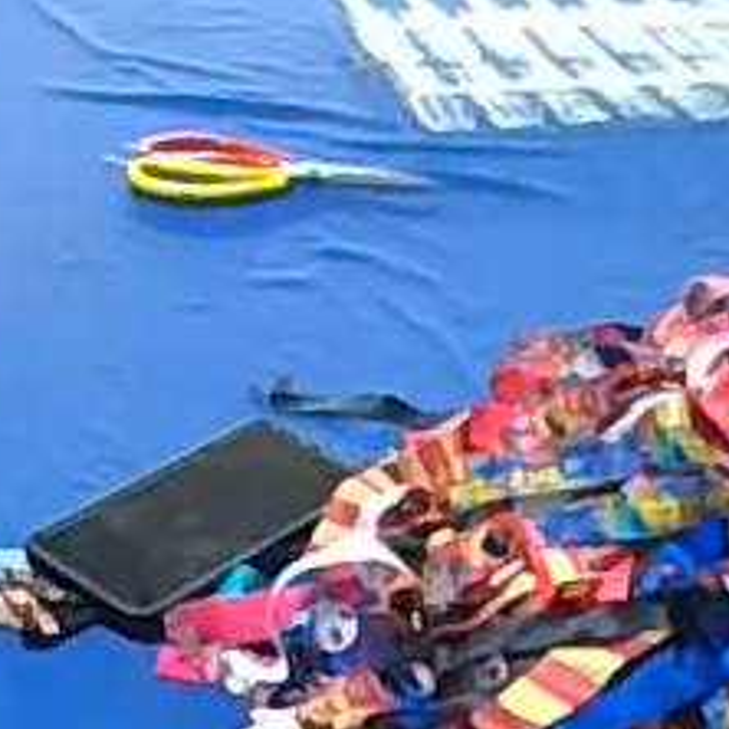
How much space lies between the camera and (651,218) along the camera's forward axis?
127.4 centimetres

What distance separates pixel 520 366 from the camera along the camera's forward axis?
96.1 cm

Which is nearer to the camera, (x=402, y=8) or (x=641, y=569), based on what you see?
(x=641, y=569)

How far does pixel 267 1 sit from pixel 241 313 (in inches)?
27.29

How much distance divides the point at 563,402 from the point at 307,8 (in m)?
0.937

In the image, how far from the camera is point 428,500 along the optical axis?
829mm

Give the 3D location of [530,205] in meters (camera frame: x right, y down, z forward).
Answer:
(0.114, -0.111, 1.296)

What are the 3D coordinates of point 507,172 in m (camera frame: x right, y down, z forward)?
(0.102, -0.139, 1.348)

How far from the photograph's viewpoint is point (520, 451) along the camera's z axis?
0.786 metres

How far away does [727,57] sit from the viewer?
155.6cm

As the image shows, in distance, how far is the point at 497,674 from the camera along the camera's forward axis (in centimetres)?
68.7

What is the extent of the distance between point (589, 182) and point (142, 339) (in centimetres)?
42.0

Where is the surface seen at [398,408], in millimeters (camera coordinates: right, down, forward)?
(18, 24, 977)

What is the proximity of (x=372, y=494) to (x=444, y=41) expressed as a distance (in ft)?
2.765

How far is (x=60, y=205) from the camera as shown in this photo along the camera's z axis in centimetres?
120.8

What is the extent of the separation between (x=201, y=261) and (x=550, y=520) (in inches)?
18.56

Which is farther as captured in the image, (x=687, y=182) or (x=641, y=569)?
(x=687, y=182)

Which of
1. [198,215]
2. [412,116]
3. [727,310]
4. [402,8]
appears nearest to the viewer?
[727,310]

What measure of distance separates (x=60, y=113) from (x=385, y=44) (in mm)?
316

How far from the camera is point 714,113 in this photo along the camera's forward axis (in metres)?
1.493

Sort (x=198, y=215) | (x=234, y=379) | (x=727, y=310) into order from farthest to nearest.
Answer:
(x=198, y=215) → (x=234, y=379) → (x=727, y=310)

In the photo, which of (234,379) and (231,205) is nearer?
(234,379)

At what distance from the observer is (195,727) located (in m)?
0.715
